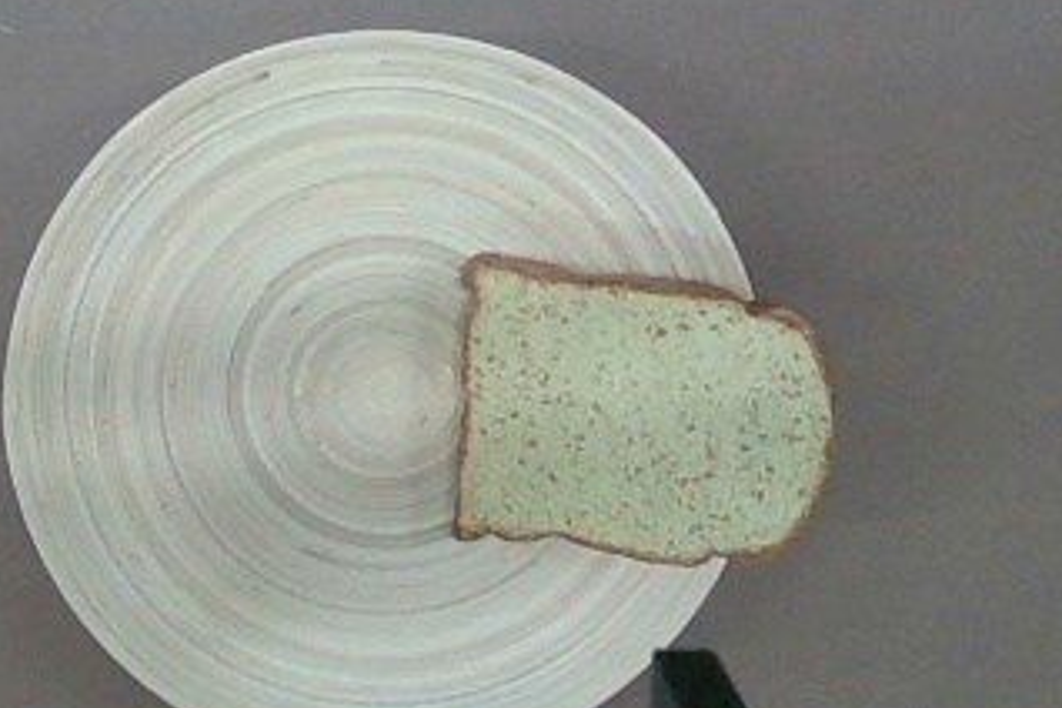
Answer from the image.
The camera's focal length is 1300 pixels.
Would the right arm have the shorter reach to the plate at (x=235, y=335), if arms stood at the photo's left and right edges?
No
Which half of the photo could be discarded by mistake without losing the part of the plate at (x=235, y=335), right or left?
Right
